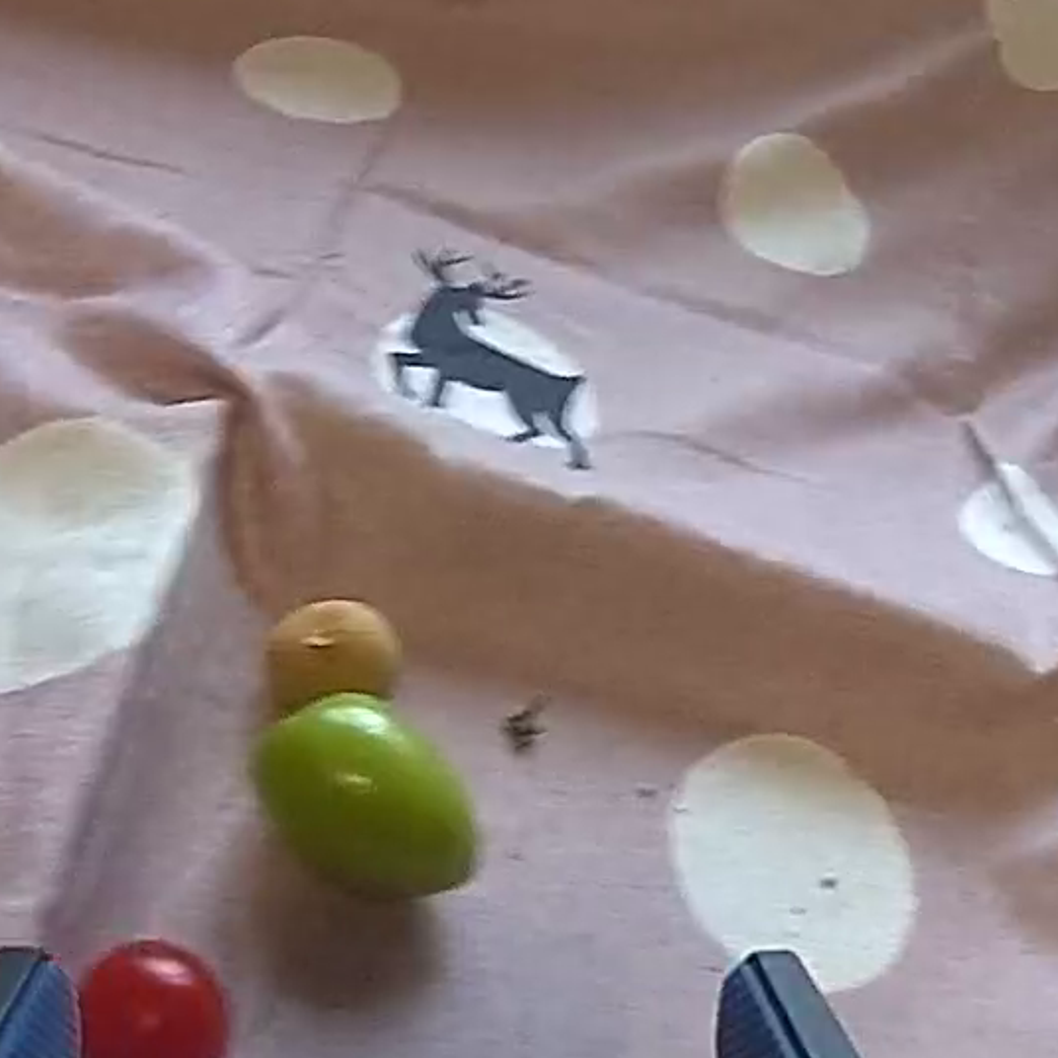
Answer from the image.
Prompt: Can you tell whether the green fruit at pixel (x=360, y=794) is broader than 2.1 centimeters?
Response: yes

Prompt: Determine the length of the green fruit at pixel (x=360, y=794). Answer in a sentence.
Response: I make the green fruit at pixel (x=360, y=794) about 4.5 centimeters.

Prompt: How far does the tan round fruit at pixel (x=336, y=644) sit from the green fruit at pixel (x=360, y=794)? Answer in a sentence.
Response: I get 4.0 centimeters.

